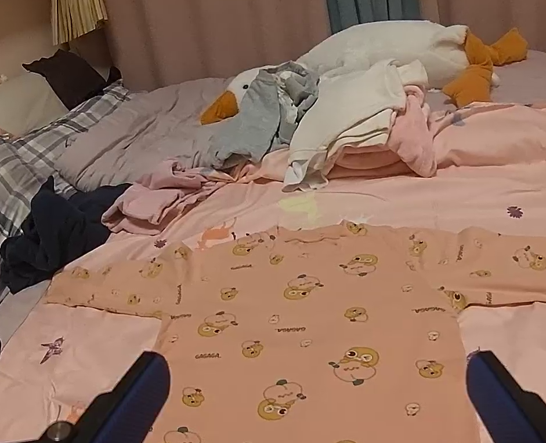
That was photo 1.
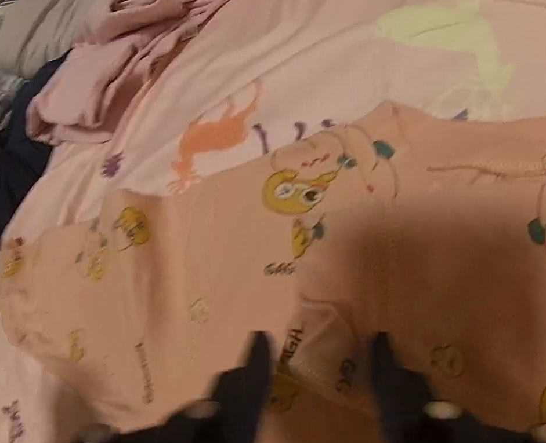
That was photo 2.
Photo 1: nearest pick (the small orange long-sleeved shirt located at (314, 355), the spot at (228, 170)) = the small orange long-sleeved shirt located at (314, 355)
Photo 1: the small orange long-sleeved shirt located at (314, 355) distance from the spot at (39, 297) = 58 centimetres
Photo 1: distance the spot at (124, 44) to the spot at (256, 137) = 123 centimetres
